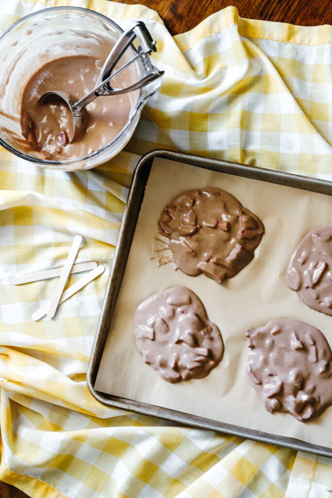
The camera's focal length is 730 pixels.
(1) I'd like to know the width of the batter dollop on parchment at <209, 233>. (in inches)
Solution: approximately 4.7in
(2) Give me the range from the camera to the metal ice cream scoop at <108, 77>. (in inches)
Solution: approximately 33.9in
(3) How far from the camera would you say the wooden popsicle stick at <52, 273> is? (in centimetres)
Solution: approximately 98.3cm
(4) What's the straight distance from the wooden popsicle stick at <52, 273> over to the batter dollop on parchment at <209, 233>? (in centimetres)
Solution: approximately 21.8cm
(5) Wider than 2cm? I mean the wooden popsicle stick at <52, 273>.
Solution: no
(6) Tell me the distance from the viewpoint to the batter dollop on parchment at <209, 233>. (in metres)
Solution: approximately 0.962m
